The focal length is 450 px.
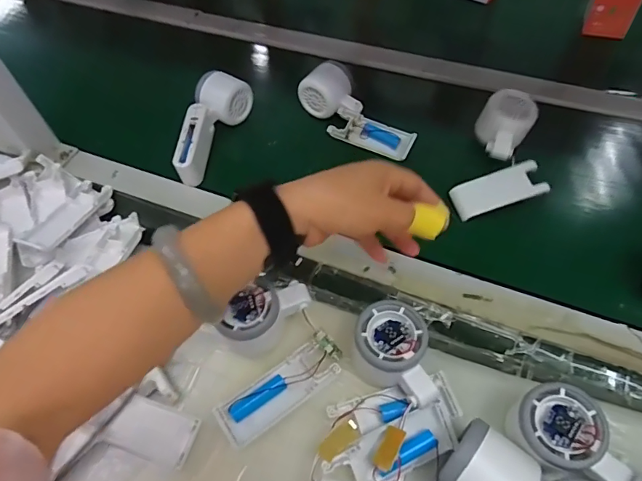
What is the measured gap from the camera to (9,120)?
53.0cm

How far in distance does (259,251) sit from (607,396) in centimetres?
32.1

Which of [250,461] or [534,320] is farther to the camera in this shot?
[534,320]

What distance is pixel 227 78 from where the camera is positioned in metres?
0.571

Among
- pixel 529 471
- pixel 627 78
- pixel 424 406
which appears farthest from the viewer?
pixel 627 78

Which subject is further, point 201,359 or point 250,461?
point 201,359

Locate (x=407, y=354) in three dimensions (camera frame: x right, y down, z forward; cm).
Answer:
(6.7, 8.8, 35.1)

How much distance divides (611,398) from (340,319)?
9.41 inches

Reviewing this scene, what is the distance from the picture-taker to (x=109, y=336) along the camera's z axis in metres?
0.261

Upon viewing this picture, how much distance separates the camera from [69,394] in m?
0.251

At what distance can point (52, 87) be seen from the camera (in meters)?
0.807

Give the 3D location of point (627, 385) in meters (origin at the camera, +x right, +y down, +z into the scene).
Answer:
(0.258, 0.122, 0.382)

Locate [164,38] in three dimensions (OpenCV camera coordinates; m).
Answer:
(-0.289, -0.374, 0.836)

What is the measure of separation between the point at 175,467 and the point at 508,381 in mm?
283

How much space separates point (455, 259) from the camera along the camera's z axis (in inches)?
24.34

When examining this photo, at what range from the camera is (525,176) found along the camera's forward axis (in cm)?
50.2

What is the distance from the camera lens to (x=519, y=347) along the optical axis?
1.345 feet

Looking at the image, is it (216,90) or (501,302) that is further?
(216,90)

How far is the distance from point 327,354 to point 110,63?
724 mm

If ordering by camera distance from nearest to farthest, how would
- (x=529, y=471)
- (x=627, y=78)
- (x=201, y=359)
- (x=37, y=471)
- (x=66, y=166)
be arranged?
(x=37, y=471) → (x=529, y=471) → (x=201, y=359) → (x=66, y=166) → (x=627, y=78)

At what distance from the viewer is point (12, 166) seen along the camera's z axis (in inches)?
21.74

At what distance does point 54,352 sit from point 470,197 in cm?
41.4

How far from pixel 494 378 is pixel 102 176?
1.612ft
